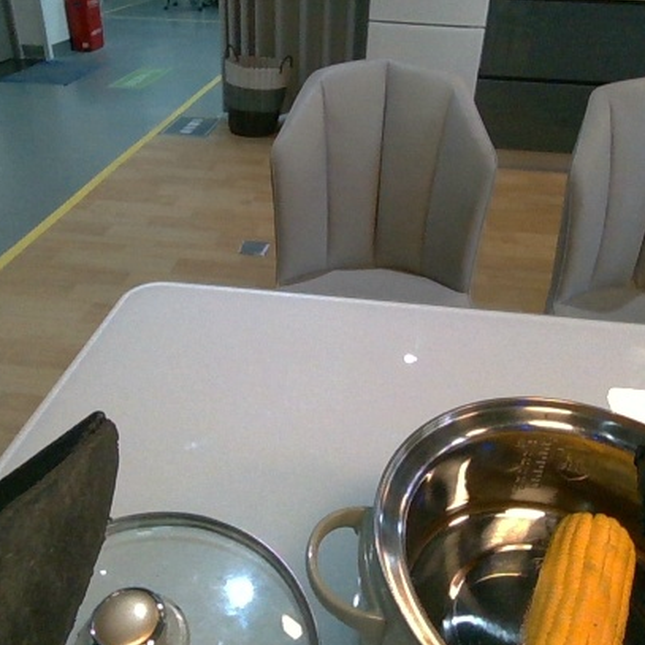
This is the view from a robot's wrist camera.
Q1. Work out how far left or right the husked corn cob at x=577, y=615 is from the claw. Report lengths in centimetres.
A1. right 12.6 cm

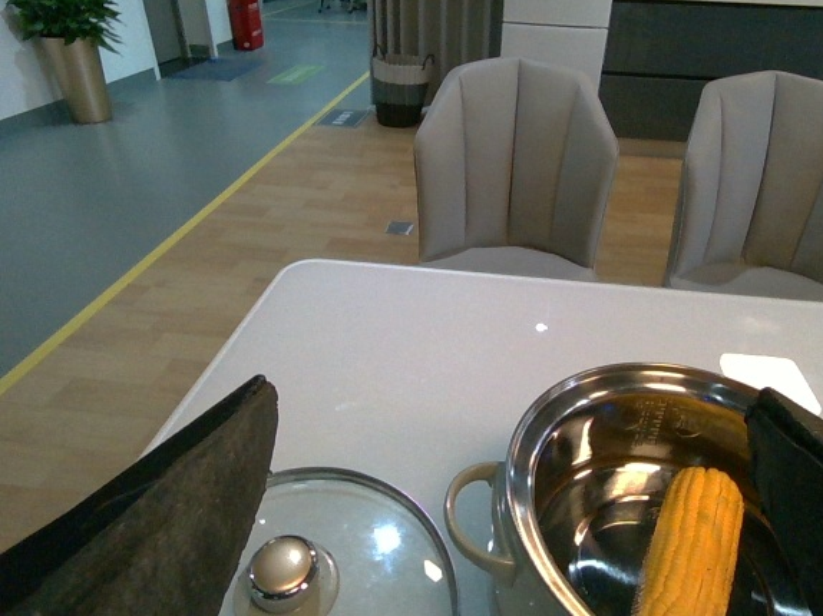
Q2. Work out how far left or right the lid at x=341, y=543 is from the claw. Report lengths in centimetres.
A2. left 10.1 cm

